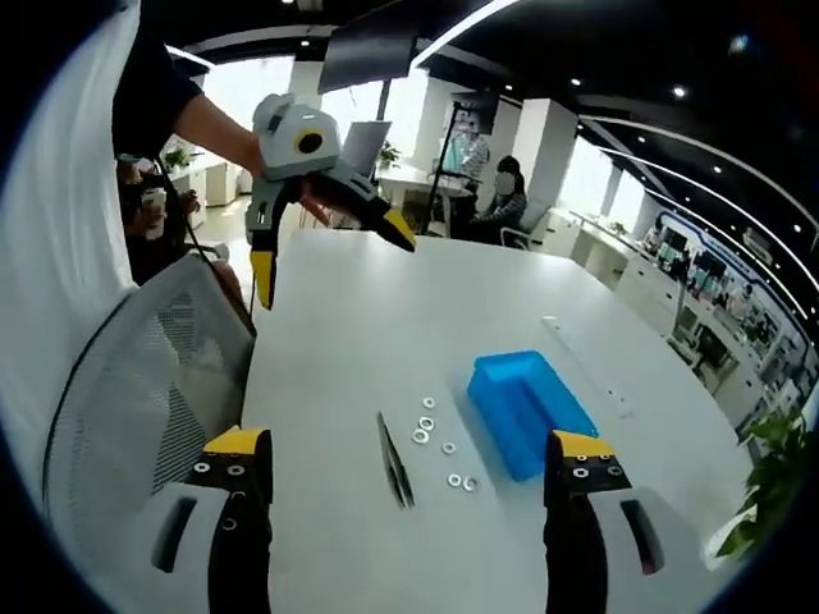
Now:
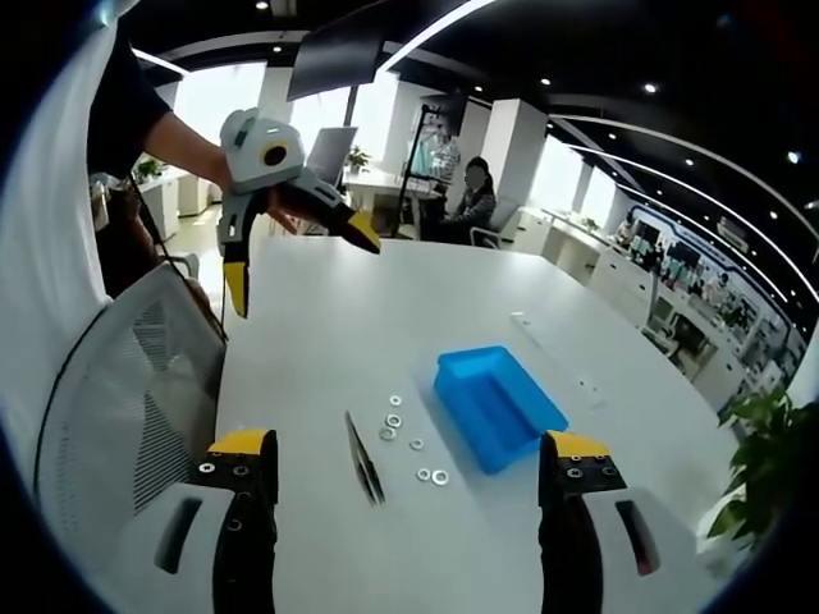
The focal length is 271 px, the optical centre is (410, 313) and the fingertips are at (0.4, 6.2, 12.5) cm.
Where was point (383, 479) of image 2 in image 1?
[413, 483]
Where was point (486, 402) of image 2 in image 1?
[519, 408]
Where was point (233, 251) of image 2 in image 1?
[261, 239]
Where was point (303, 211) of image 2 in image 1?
[337, 203]
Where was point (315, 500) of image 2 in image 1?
[342, 502]
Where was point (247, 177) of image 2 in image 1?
[280, 163]
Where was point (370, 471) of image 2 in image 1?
[401, 475]
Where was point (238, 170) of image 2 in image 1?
[271, 156]
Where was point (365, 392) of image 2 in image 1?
[397, 392]
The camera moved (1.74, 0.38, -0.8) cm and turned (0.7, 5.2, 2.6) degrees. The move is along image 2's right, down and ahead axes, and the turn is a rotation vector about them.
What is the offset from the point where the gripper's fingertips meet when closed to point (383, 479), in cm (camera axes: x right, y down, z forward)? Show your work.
In image 1: (413, 483)
Lens distortion: too large to triangulate
Depth ≈ 24.4 cm
Right of the camera ≈ -2.8 cm
Down from the camera ≈ 17.4 cm
From the fingertips = (right, down, depth) − fingertips = (-2.8, 17.4, 24.4) − (0.4, 6.2, 12.5) = (-3.2, 11.2, 11.9) cm
Would closing now pinch that exact spot? no
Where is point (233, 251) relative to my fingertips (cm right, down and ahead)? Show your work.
In image 1: (261, 239)
Lens distortion: too large to triangulate
Depth ≈ 19.5 cm
Right of the camera ≈ -15.4 cm
Down from the camera ≈ -5.4 cm
From the fingertips = (right, down, depth) − fingertips = (-15.4, -5.4, 19.5) − (0.4, 6.2, 12.5) = (-15.8, -11.6, 7.0) cm
Would closing now pinch that exact spot? no
